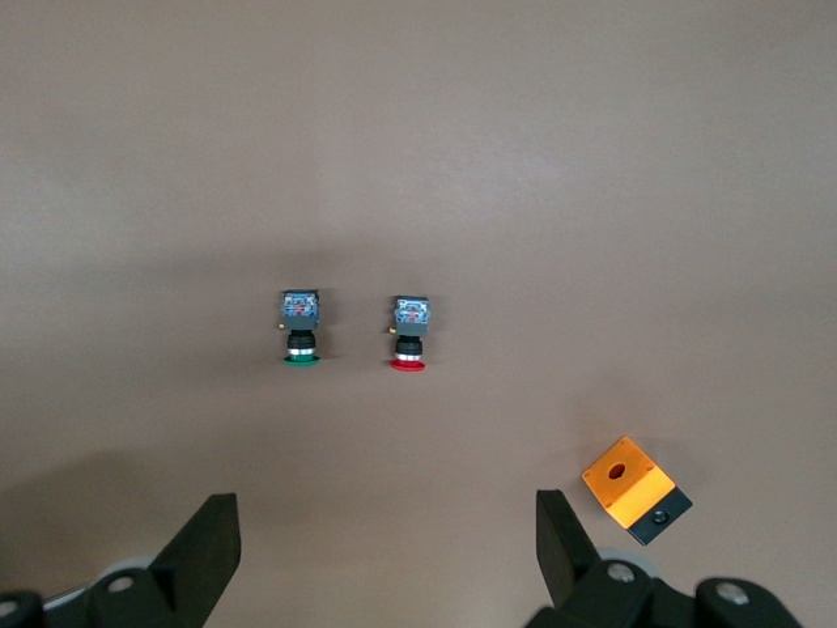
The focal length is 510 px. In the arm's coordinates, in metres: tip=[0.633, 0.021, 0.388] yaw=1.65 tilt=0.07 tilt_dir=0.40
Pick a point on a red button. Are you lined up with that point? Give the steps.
Red button: at (409, 331)
Spot straight below the gripper: (399, 308)
Error right in the picture ≈ 0.011 m
Error up in the picture ≈ -0.025 m
Picture right, in the arm's axes = (cos(yaw), sin(yaw)) = (cos(1.65), sin(1.65)) = (-0.079, 0.997)
Picture up, in the arm's axes = (-sin(yaw), cos(yaw)) = (-0.997, -0.079)
Move = error right × picture right + error up × picture up = 0.011 × (-0.079, 0.997) + (-0.025) × (-0.997, -0.079) = (0.024, 0.013) m
New position = tip + move = (0.633, 0.021) + (0.024, 0.013) = (0.657, 0.034) m
Length of the move = √(0.024² + 0.013²) = 0.027 m
Lined up (within 0.02 m)? 0.027 ≥ 0.02, so no
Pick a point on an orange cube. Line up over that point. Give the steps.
Orange cube: at (633, 486)
Spot straight below the gripper: (399, 308)
Error right in the picture ≈ 0.242 m
Error up in the picture ≈ -0.188 m
Picture right, in the arm's axes = (cos(yaw), sin(yaw)) = (cos(1.65), sin(1.65)) = (-0.079, 0.997)
Picture up, in the arm's axes = (-sin(yaw), cos(yaw)) = (-0.997, -0.079)
Move = error right × picture right + error up × picture up = 0.242 × (-0.079, 0.997) + (-0.188) × (-0.997, -0.079) = (0.168, 0.256) m
New position = tip + move = (0.633, 0.021) + (0.168, 0.256) = (0.801, 0.277) m
Length of the move = √(0.168² + 0.256²) = 0.306 m
Already lined up (within 0.02 m)? 0.306 ≥ 0.02, so no
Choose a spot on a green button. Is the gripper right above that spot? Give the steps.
Green button: at (301, 329)
Spot straight below the gripper: (399, 308)
Error right in the picture ≈ -0.101 m
Error up in the picture ≈ -0.019 m
Picture right, in the arm's axes = (cos(yaw), sin(yaw)) = (cos(1.65), sin(1.65)) = (-0.079, 0.997)
Picture up, in the arm's axes = (-sin(yaw), cos(yaw)) = (-0.997, -0.079)
Move = error right × picture right + error up × picture up = -0.101 × (-0.079, 0.997) + (-0.019) × (-0.997, -0.079) = (0.027, -0.099) m
New position = tip + move = (0.633, 0.021) + (0.027, -0.099) = (0.660, -0.078) m
Length of the move = √(0.027² + (-0.099)²) = 0.103 m
Lined up (within 0.02 m)? 0.103 ≥ 0.02, so no
